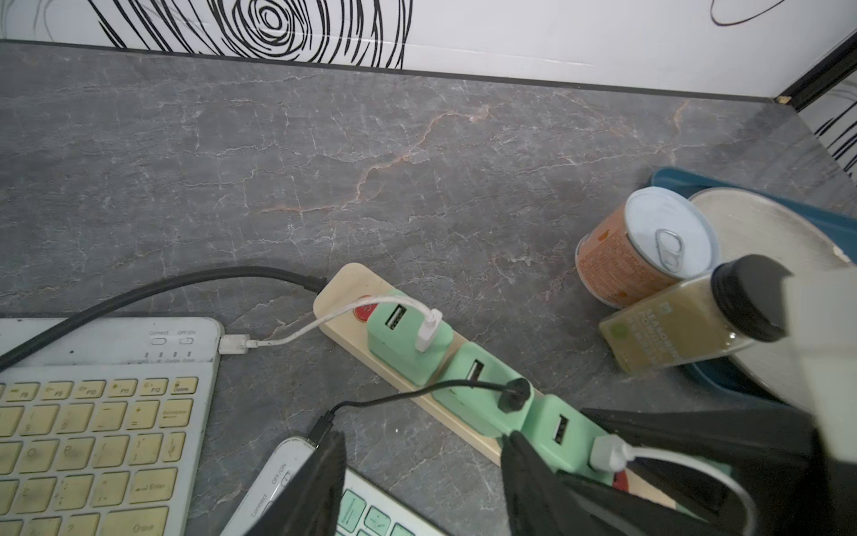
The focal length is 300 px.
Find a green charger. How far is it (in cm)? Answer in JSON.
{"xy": [394, 322], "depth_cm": 15.0}
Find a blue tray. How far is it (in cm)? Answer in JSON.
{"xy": [718, 373], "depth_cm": 24.5}
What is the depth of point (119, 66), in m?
0.283
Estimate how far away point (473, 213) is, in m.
0.278
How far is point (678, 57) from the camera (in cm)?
40.5
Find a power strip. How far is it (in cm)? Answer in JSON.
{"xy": [355, 282], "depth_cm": 20.3}
